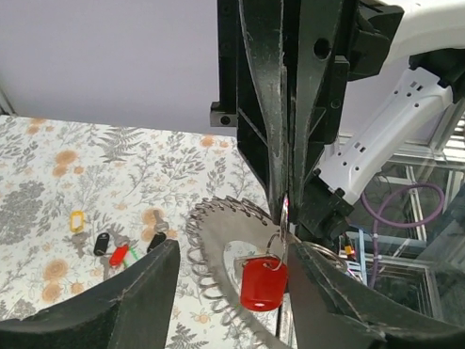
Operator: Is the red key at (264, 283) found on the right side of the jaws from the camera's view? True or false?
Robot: true
